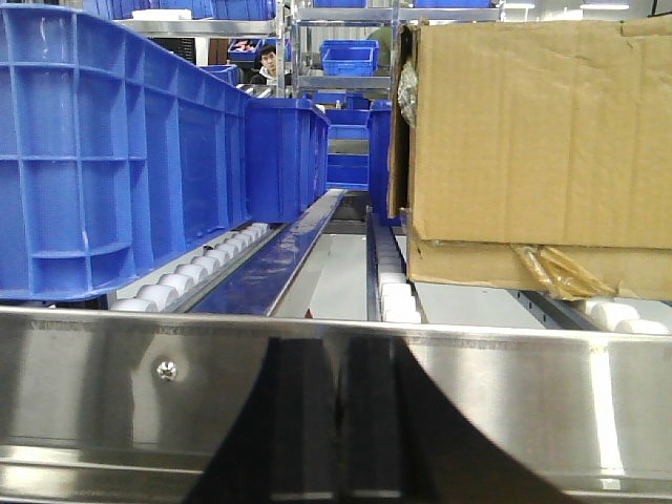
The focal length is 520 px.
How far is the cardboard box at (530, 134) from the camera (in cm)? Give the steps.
True size: about 18.6 cm
Endpoints: (530, 23), (530, 288)
Size in pixels = 288 - 23 = 265 px
Depth = focal length * true size / size in pixels = 520 * 18.6 / 265 = 36.5 cm
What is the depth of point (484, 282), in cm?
39.7
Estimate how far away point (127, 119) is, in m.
0.348
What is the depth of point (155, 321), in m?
0.233
